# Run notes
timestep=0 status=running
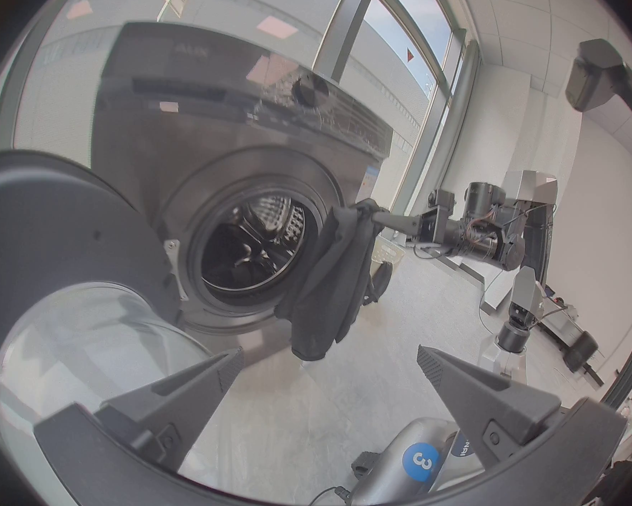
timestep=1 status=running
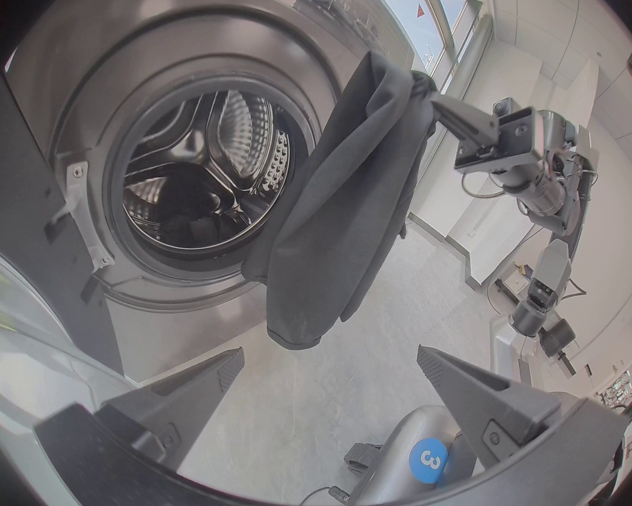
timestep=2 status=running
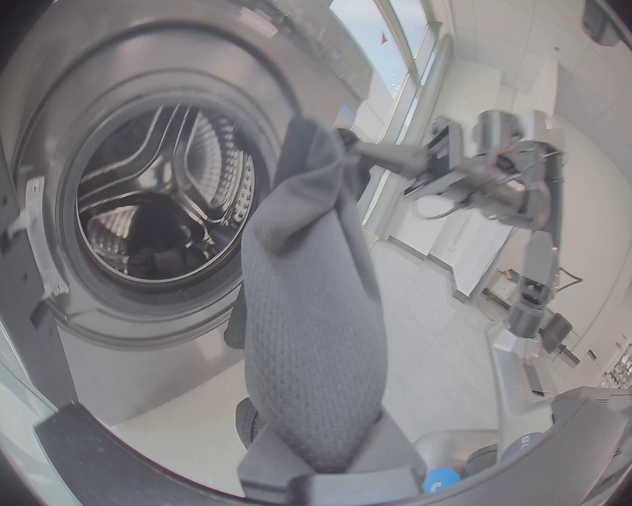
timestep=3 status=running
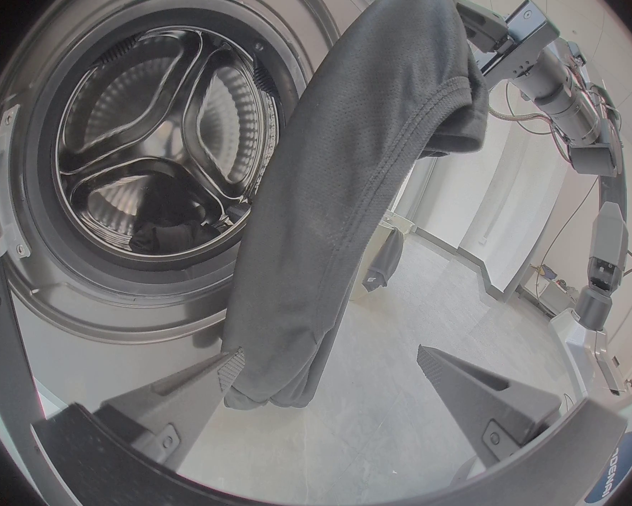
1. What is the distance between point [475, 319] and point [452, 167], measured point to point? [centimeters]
173.4 cm
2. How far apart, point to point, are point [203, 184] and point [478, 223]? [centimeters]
267.8 cm
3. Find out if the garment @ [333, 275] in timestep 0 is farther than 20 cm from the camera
yes
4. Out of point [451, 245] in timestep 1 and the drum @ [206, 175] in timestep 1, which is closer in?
the drum @ [206, 175] in timestep 1
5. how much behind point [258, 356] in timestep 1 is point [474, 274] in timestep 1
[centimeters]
92.1 cm
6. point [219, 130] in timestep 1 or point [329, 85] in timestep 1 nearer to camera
point [329, 85] in timestep 1
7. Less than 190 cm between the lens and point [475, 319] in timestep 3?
yes
